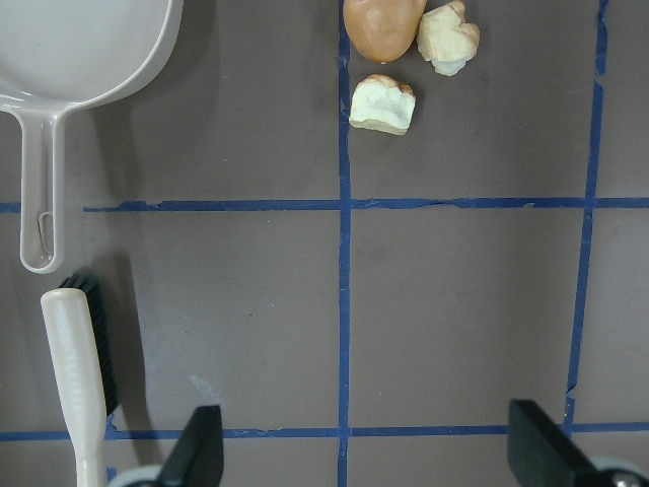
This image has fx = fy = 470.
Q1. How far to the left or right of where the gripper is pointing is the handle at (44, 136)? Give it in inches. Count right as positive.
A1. -9.4

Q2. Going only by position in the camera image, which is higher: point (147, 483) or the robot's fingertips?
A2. the robot's fingertips

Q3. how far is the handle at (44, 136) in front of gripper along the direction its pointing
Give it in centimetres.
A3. 23.0

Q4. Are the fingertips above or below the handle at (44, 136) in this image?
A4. below

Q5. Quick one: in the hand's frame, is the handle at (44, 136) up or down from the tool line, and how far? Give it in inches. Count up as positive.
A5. 4.7

